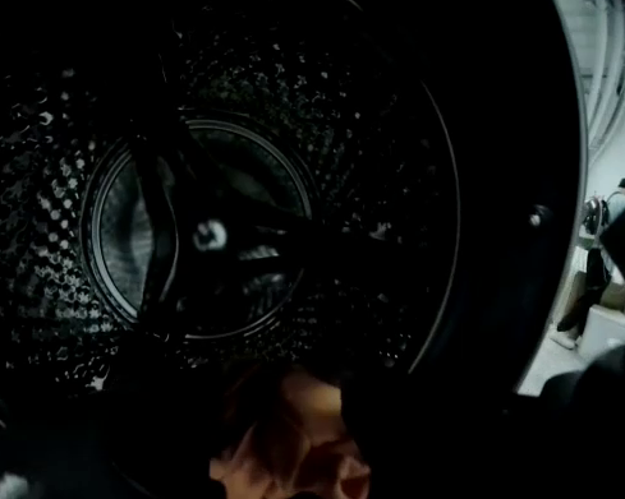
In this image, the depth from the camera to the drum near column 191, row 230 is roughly 0.35 metres.
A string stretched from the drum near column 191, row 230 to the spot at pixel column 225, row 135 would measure 0.21 metres.
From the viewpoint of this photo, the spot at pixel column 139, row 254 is 0.29 metres away.
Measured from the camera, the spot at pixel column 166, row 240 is 0.31 metres away.
